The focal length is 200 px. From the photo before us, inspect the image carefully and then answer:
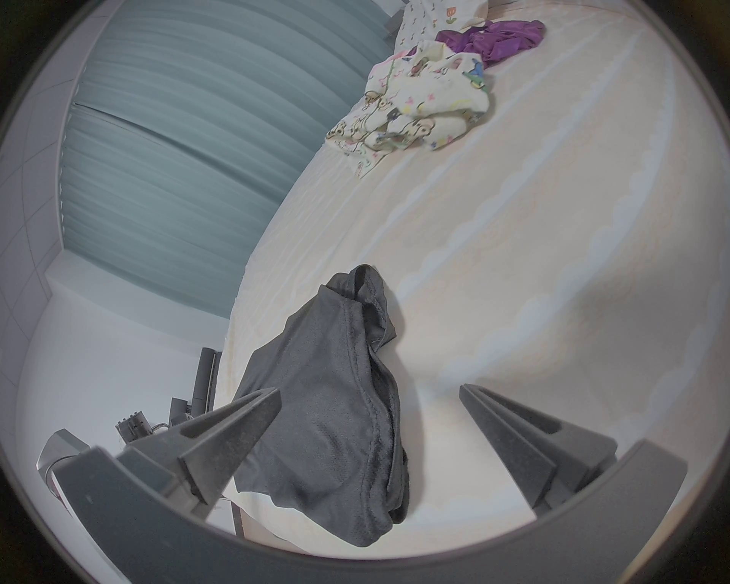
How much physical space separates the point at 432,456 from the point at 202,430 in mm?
118

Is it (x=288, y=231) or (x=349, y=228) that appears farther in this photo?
(x=288, y=231)

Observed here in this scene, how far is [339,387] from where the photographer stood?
145 millimetres

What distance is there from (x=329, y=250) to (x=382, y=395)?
229 mm

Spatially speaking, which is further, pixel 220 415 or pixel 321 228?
pixel 321 228

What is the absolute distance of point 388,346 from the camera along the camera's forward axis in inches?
5.83

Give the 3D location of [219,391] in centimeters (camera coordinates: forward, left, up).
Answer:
(65.7, 60.3, -41.0)

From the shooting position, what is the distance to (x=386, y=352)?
14.8 centimetres

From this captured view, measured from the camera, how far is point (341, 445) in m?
0.120

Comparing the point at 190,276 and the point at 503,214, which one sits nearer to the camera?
the point at 503,214

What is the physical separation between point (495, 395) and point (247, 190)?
176.4 centimetres

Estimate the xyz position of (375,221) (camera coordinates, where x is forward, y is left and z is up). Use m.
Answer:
(0.228, -0.013, 0.085)

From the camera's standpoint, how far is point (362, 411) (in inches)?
4.82

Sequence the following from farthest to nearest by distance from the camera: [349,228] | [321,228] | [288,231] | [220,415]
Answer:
[288,231] → [321,228] → [349,228] → [220,415]

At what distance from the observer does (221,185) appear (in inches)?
46.86

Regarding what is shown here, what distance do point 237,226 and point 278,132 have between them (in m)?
0.843

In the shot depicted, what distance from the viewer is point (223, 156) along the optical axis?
3.439ft

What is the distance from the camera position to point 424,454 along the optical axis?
0.318ft

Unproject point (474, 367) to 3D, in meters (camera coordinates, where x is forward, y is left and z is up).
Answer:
(0.100, -0.063, -0.043)

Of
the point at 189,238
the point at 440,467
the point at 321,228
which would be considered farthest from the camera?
the point at 189,238

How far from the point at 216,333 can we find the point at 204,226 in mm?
1303

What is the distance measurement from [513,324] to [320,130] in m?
1.588

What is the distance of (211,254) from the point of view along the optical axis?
5.163 feet
